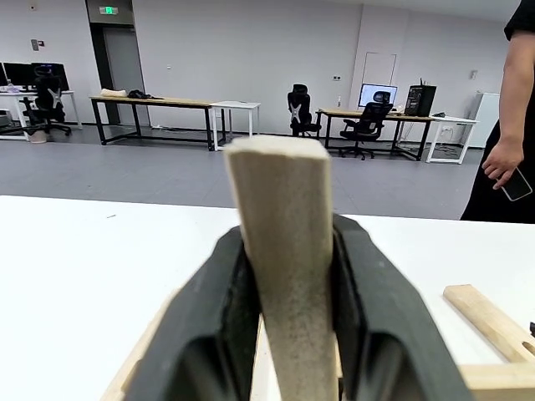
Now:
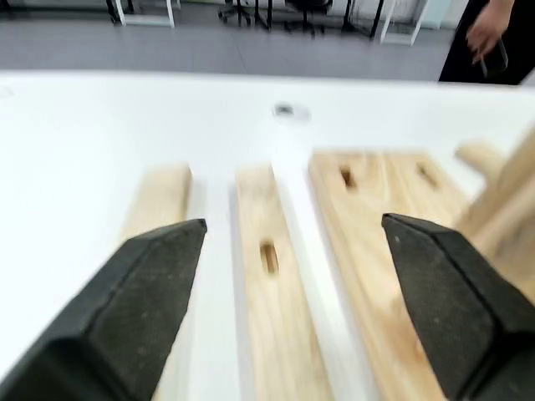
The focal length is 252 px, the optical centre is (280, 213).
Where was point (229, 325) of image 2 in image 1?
out of view
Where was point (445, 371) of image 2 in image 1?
on the gripper
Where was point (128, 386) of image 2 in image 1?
on the gripper
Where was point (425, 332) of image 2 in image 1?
on the gripper
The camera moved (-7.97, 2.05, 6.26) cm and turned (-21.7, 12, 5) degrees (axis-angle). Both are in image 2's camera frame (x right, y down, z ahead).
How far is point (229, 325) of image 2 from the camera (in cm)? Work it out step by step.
Same point in image 1: out of view, so can't triangulate
Estimated depth ≈ 17.4 cm
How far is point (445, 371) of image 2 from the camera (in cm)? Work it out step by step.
Same point in image 1: it moves with the camera, so can't triangulate
Estimated depth ≈ 6.4 cm
